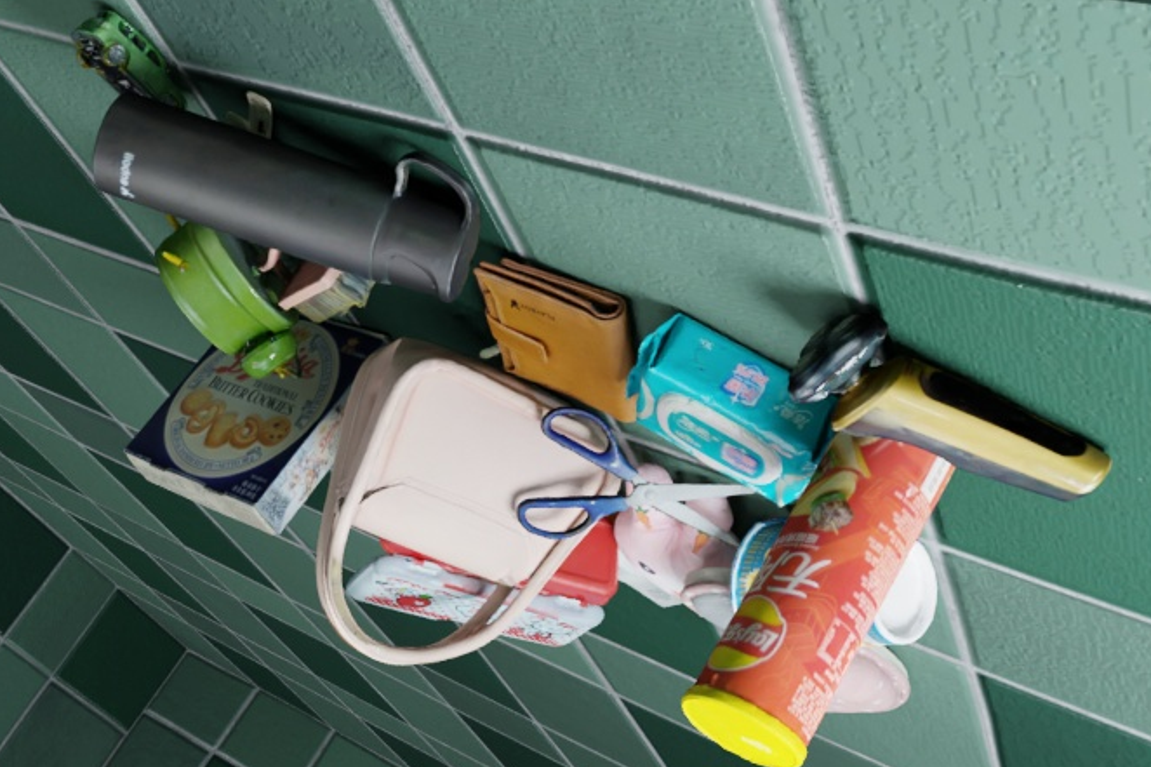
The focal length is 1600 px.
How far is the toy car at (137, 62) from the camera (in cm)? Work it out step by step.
Edges: (82, 22), (186, 108)
True size ~ 9.1 cm
Size in the image = sqrt((186 - 82)**2 + (108 - 22)**2) = 135 px
Depth = focal length * true size / size in the image = 1600 * 9.1 / 135 = 107.9 cm
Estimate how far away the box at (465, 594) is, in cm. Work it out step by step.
Edges: (347, 596), (616, 567)
True size ~ 21.5 cm
Size in the image = sqrt((616 - 347)**2 + (596 - 567)**2) = 271 px
Depth = focal length * true size / size in the image = 1600 * 21.5 / 271 = 126.9 cm
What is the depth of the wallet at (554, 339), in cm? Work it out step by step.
Edges: (473, 275), (635, 347)
True size ~ 11.8 cm
Size in the image = sqrt((635 - 473)**2 + (347 - 275)**2) = 177 px
Depth = focal length * true size / size in the image = 1600 * 11.8 / 177 = 106.7 cm
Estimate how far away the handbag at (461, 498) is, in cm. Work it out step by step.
Edges: (420, 341), (420, 665)
True size ~ 23.6 cm
Size in the image = 665 - 341 = 324 px
Depth = focal length * true size / size in the image = 1600 * 23.6 / 324 = 116.5 cm
